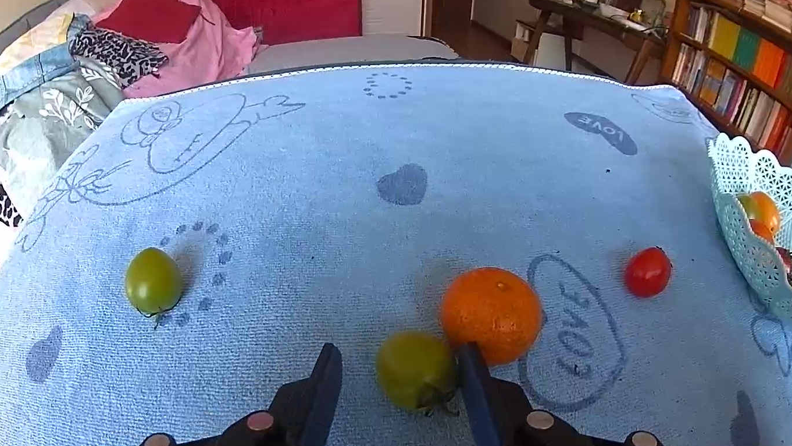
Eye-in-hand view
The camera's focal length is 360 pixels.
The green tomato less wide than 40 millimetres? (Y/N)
Y.
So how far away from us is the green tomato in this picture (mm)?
Approx. 115 millimetres.
